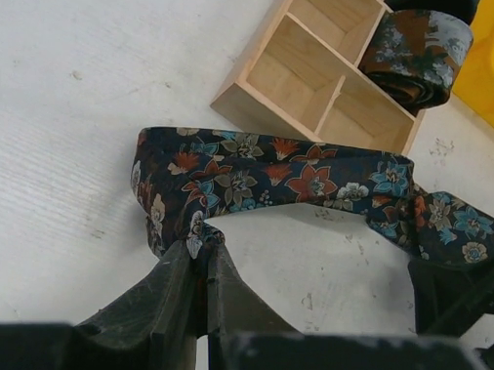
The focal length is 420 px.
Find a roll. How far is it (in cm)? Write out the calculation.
Position in the image: (421, 41)
Edge pixels: (374, 34), (456, 75)
Size in the image = √((456 - 374)² + (75 - 34)²) = 92 px
Real size ≈ 7.4 cm
Depth = focal length × real size / size in the image = 420 × 7.4 / 92 = 33.8 cm
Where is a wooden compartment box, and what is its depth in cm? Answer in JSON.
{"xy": [297, 93], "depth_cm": 38.6}
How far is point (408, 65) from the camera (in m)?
0.331
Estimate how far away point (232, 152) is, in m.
0.320
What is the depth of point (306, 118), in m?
0.375
